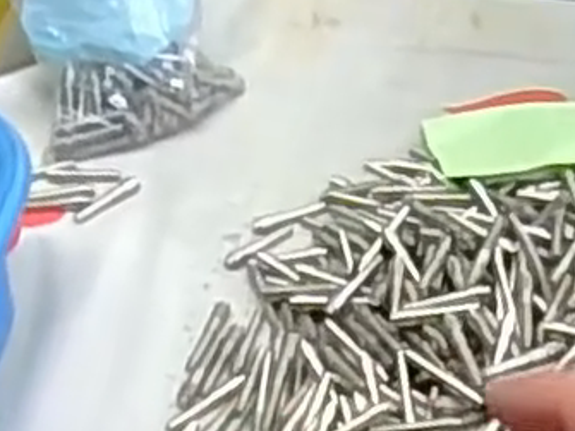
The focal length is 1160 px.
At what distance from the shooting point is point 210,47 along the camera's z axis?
516mm

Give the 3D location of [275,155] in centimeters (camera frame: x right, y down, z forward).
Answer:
(-0.5, -2.4, 46.7)

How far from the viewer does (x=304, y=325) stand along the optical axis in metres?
0.40

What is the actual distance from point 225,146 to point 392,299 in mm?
117

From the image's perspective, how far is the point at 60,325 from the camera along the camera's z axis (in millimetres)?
415

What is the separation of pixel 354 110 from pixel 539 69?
0.09m

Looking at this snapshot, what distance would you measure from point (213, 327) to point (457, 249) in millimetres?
89

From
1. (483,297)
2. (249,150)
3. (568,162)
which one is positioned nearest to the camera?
(483,297)

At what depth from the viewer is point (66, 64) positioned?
1.567ft

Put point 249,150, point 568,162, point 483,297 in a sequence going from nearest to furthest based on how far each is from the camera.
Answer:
point 483,297
point 568,162
point 249,150

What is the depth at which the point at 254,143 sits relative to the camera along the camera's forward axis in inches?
18.59

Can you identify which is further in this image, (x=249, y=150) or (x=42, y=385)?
(x=249, y=150)

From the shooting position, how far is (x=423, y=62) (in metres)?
0.50

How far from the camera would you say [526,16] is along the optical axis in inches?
20.20

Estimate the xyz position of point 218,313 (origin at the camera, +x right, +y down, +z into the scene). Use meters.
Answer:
(-0.024, 0.034, 0.412)

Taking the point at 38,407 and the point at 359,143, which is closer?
the point at 38,407

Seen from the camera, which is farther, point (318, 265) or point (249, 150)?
point (249, 150)

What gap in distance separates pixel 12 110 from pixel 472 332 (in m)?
0.22

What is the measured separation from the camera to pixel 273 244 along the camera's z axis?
433mm

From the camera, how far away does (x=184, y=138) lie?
1.573 ft

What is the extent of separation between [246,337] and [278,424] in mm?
40

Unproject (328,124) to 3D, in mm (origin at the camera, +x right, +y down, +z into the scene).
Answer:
(17, -38, 478)

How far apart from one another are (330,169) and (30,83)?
5.19 inches
